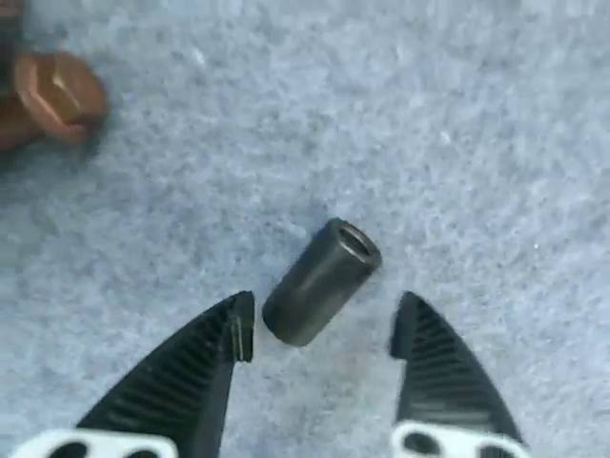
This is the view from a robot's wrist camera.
Estimate the camera's range to the grey carpet seen at (477, 114). Report lengths in centimeters. Digits only.
10.5
What's the z-distance of the point at (324, 119) from the camera (centimeters)? Digits only.
10.6
Tell me the distance from the viewpoint to the point at (533, 243). Report lengths in centimeters. Digits only.
12.1
depth from camera for the point at (476, 241)
Report lengths in centimeters. Digits only.
12.1
Distance of the point at (224, 281) from the lens (centimeters)? Digits only.
13.0
Distance between the point at (245, 403) and the grey carpet seen at (477, 114) please
Report lengths in centimeters. Digits only.
12.0
Give the depth of the point at (245, 403) relative to the camera. Report lengths in centimeters. Digits only.
15.3
Give me the direct distance from the point at (324, 119) to the point at (476, 241). Report lengths in centimeters. Digits only.
5.5
